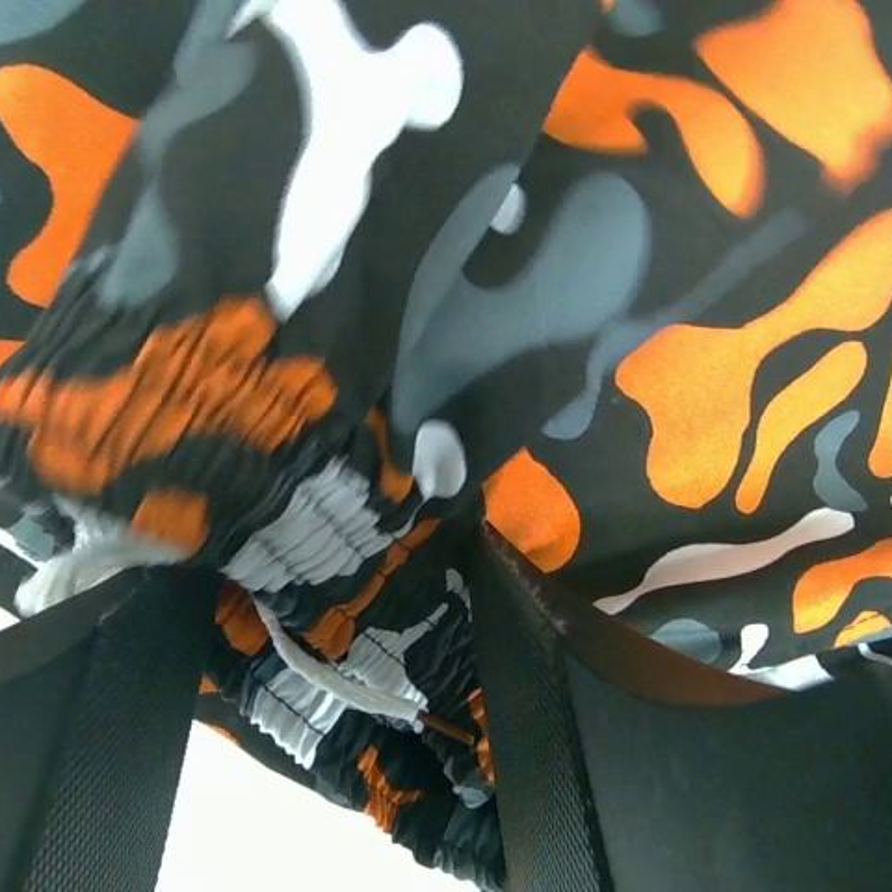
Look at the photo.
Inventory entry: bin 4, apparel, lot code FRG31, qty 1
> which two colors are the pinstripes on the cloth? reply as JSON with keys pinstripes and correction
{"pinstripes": null, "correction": "no pinstripes, the cloth has a blobby camo print in black, orange, grey and white"}
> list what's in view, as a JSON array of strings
["camo-patterned fabric garment with gathered elastic band", "white drawstring", "black gripper fingers"]
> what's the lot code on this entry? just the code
FRG31
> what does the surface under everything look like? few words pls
plain, bright white surface
